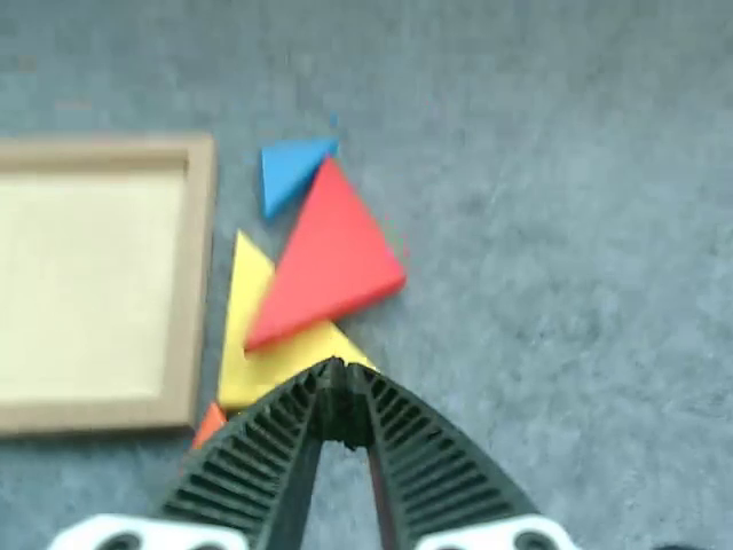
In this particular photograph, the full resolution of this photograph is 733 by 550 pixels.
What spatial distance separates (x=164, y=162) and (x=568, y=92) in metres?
0.20

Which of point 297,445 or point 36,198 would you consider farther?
point 36,198

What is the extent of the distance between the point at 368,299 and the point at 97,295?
0.11m

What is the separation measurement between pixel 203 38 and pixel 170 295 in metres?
0.14

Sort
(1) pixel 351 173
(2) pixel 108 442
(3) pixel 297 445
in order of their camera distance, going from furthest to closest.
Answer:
1. (1) pixel 351 173
2. (2) pixel 108 442
3. (3) pixel 297 445

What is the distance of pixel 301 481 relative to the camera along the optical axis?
0.317ft

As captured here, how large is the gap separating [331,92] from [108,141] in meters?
0.10

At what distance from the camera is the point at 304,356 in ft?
0.64

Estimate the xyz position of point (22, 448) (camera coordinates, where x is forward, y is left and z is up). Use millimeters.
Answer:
(182, 127, -61)

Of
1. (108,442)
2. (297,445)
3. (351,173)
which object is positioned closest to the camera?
(297,445)

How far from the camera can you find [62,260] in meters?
0.21

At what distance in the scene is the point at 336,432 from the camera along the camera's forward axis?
0.12 metres

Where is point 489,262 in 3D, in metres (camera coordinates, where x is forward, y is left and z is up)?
(0.220, -0.046, 0.005)

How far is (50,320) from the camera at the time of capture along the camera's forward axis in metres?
0.20

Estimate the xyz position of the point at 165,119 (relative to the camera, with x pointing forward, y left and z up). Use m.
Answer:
(0.240, 0.100, 0.072)

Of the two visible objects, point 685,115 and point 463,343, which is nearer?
point 463,343

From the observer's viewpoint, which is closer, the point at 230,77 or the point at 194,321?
the point at 194,321

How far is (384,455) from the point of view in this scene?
0.09m

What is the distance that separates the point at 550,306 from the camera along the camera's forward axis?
214 millimetres

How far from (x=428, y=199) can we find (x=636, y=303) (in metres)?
0.10

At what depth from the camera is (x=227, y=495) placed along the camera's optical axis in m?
0.08

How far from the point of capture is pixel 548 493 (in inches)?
7.28

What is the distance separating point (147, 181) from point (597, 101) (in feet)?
0.71
